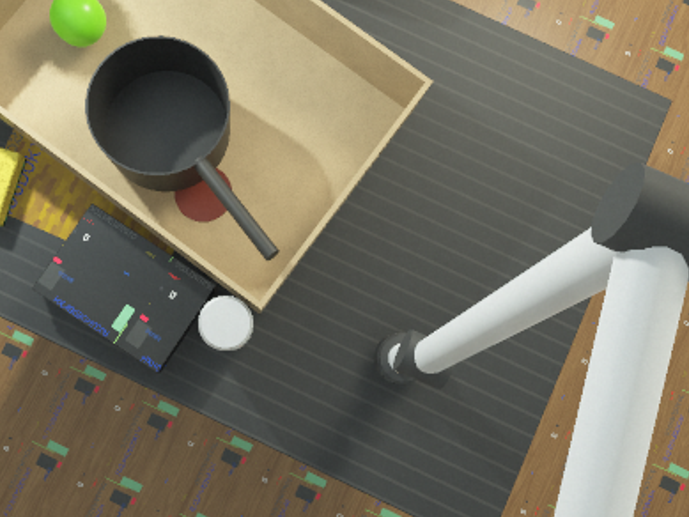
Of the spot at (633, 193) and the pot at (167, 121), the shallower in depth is the spot at (633, 193).
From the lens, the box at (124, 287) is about 99.3cm away.
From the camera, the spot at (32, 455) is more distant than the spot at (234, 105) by 47.9cm.
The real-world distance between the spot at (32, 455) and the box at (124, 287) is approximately 82.2cm.
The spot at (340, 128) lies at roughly 111.4cm from the camera.
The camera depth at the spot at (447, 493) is 106.6cm.
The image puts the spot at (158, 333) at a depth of 99.1cm.
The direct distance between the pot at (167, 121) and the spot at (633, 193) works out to 77.4cm.
